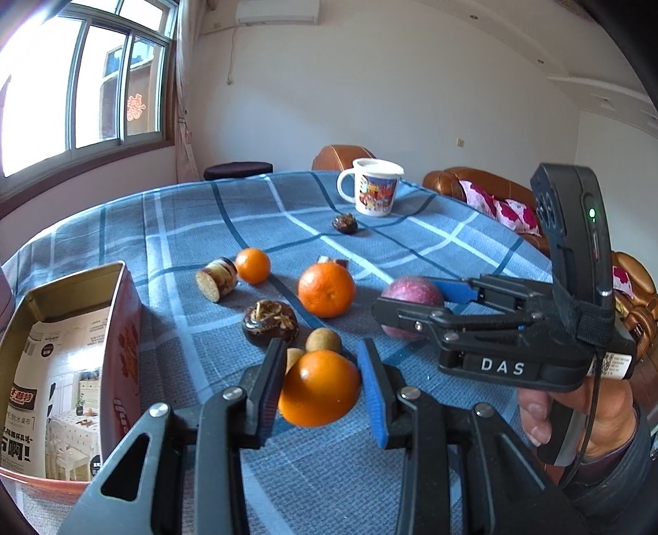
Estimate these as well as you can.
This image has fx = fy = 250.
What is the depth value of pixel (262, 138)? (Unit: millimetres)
2112 millimetres
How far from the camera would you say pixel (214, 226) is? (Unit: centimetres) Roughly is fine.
34 centimetres
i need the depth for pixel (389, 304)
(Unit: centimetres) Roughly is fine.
15 centimetres
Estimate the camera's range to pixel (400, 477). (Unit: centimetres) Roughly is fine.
11 centimetres
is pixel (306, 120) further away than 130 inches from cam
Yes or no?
no
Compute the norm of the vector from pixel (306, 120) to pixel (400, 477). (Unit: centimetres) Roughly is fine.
256 centimetres
